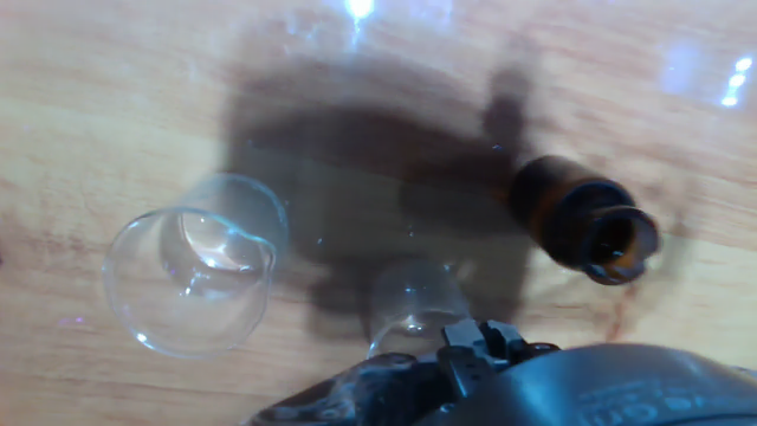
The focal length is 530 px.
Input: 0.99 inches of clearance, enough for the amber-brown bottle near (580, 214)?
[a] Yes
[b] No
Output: b
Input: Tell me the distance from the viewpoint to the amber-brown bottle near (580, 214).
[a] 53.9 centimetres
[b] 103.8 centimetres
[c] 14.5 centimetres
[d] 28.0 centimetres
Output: d
